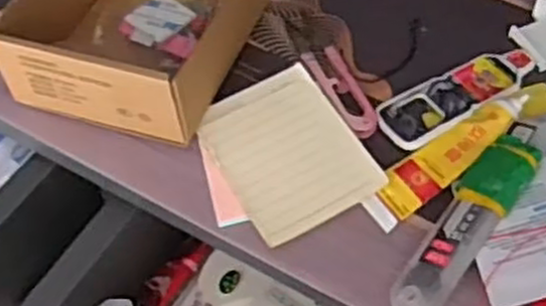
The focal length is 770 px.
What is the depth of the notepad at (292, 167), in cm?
43.4
